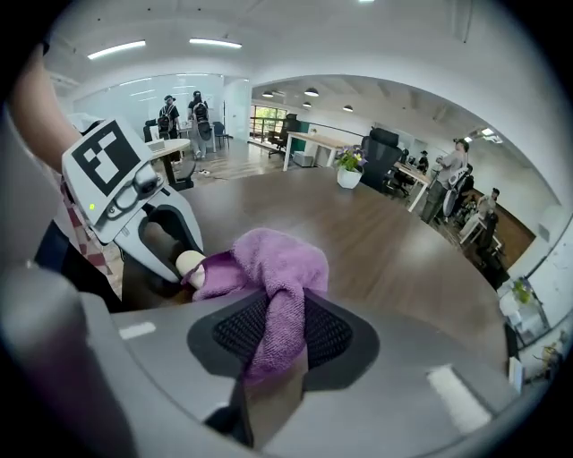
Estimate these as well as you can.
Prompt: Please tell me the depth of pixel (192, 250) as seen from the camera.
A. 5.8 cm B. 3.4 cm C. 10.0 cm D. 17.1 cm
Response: D.

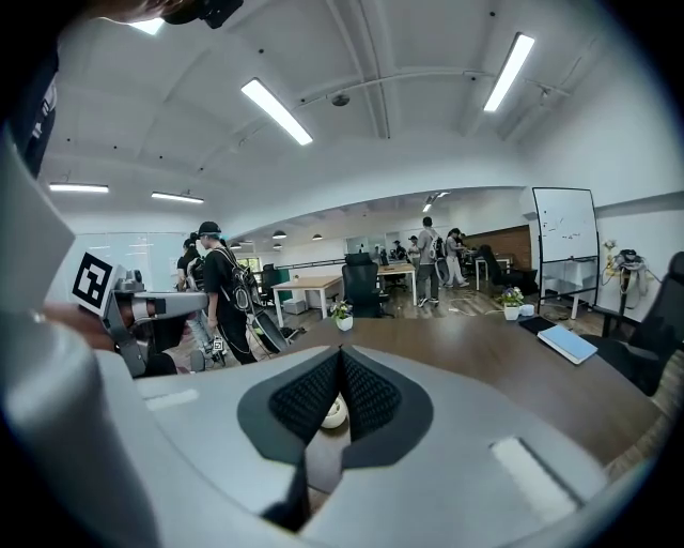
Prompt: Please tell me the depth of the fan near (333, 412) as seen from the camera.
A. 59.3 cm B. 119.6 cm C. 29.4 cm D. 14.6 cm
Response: C.

